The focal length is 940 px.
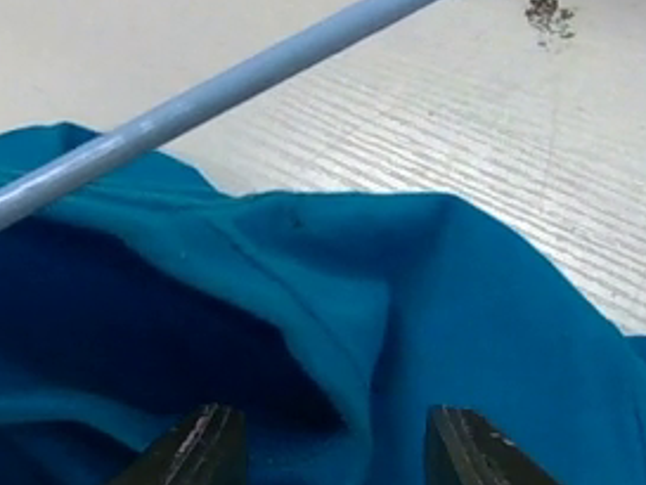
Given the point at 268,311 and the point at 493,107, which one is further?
the point at 493,107

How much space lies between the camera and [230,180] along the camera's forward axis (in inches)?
12.36

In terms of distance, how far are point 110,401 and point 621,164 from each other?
172 millimetres

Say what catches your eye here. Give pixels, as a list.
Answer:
- hanger (294, 65)

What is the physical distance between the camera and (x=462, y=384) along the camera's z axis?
0.207m

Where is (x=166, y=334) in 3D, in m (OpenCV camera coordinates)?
(-0.028, 0.017, 0.168)

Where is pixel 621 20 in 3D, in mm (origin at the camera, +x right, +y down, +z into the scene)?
(91, -68, 288)

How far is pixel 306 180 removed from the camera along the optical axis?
30.5 cm

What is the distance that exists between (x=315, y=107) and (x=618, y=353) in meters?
0.143

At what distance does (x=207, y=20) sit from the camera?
338 millimetres

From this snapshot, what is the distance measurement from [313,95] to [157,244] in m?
0.164

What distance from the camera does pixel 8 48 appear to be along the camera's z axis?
36.4 centimetres

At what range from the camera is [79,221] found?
154 millimetres

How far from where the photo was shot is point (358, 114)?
0.306 metres

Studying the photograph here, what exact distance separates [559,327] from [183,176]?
0.482 feet

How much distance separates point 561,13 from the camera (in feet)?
0.966
